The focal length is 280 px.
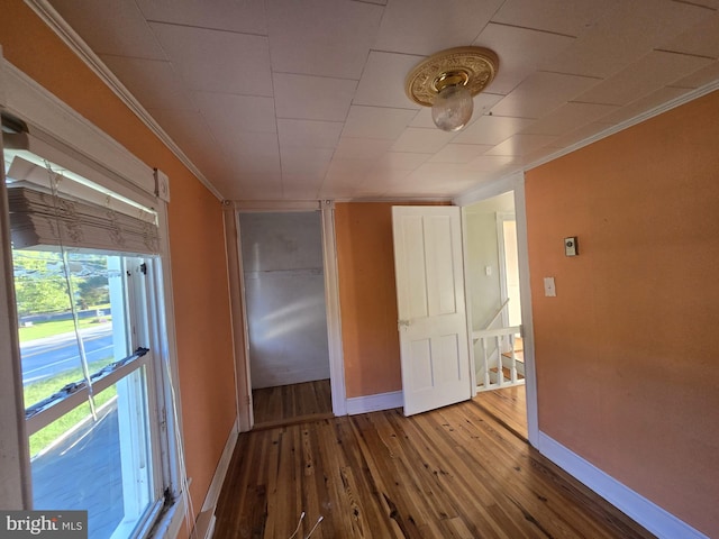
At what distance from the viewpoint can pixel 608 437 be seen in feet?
5.44

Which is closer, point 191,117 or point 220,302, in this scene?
point 191,117

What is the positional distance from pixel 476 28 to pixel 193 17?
30.4 inches

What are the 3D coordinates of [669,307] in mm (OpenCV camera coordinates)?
(1487, 181, 1353)

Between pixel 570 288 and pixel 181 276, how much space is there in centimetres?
233

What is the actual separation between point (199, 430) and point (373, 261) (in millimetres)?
1946

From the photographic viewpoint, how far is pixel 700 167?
4.00 ft

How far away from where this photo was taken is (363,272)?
2.87 m

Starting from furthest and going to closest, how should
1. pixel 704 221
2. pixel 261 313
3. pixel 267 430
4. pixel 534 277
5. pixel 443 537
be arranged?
pixel 261 313, pixel 267 430, pixel 534 277, pixel 443 537, pixel 704 221

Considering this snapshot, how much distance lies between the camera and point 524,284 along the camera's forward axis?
2215 millimetres

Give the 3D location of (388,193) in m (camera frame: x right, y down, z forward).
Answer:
(0.28, -0.73, 2.72)

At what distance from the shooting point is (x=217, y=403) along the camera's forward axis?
198 cm

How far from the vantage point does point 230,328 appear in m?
2.56

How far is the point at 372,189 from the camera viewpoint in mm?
2502

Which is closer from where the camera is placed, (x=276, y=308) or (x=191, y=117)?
(x=191, y=117)

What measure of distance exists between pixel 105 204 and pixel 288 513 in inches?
73.6

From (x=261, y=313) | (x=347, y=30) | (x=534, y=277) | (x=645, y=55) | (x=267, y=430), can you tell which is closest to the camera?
(x=347, y=30)

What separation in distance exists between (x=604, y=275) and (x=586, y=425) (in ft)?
3.14

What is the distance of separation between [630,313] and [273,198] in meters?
2.68

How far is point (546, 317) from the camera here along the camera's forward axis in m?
2.02

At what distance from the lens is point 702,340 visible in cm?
125

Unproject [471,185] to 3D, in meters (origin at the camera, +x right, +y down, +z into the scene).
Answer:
(1.03, -0.77, 2.59)

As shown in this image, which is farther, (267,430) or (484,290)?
(484,290)
